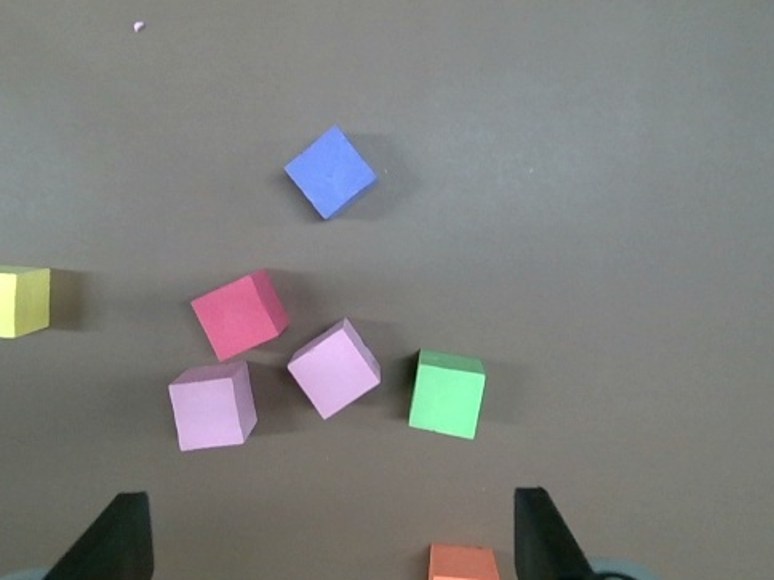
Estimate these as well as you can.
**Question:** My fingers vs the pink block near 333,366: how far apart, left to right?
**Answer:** left 0.9 inches

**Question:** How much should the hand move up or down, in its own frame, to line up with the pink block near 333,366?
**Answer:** down 2.7 inches

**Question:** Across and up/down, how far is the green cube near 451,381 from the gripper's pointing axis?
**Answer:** right 3.3 inches and down 3.2 inches

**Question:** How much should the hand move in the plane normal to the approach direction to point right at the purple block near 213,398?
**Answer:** left 5.1 inches and down 3.8 inches

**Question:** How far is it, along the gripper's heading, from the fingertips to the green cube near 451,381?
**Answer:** 15.0 inches

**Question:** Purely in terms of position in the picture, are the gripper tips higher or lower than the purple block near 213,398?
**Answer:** lower

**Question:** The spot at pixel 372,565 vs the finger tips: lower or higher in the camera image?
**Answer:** lower

